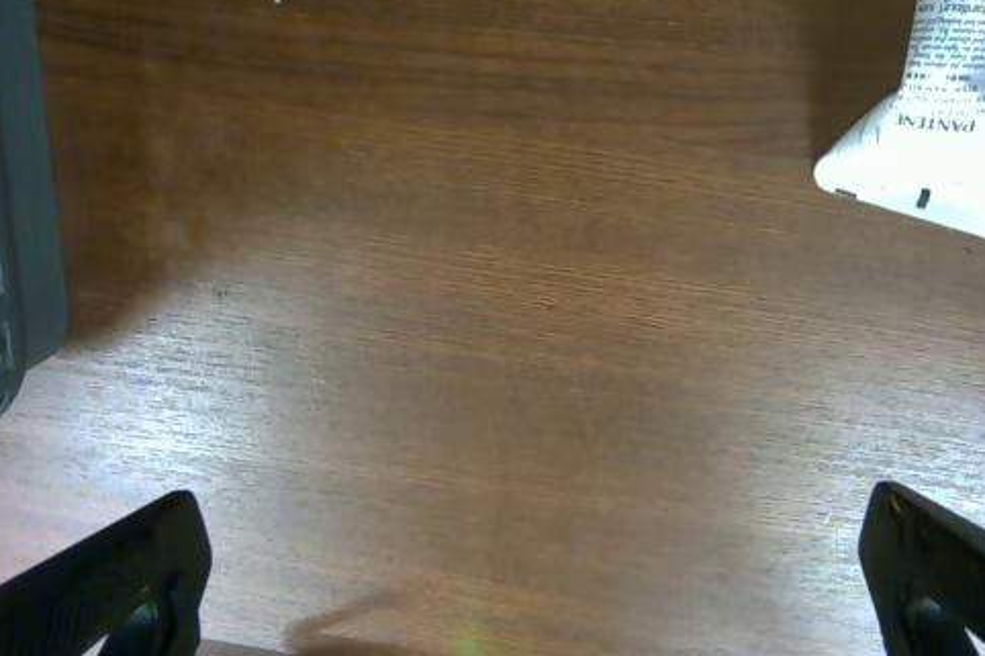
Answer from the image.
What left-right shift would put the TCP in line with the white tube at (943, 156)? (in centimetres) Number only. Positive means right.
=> +12.6
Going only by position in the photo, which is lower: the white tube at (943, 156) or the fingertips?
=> the fingertips
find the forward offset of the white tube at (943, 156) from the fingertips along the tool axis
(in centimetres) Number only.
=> 13.1
